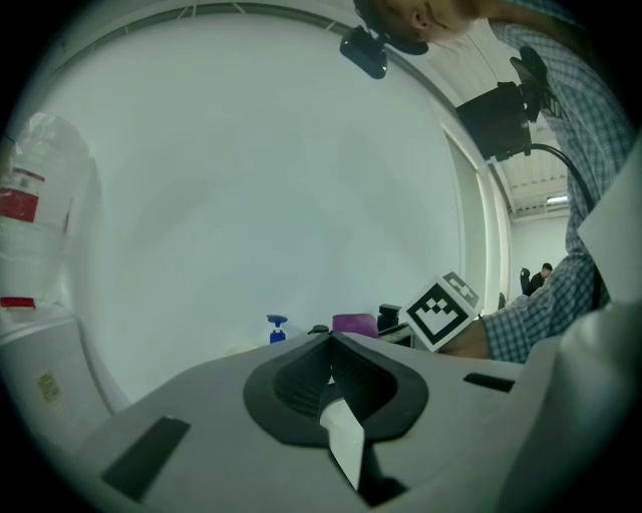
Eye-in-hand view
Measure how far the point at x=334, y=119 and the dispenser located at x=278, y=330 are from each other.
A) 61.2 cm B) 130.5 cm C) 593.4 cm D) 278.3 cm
A) 61.2 cm
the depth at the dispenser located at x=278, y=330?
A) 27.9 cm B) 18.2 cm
A) 27.9 cm
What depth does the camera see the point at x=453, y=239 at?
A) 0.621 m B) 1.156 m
A) 0.621 m
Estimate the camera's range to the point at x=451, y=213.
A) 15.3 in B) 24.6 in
B) 24.6 in
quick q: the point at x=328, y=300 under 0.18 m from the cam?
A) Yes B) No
B) No
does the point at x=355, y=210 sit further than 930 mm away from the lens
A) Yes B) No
B) No
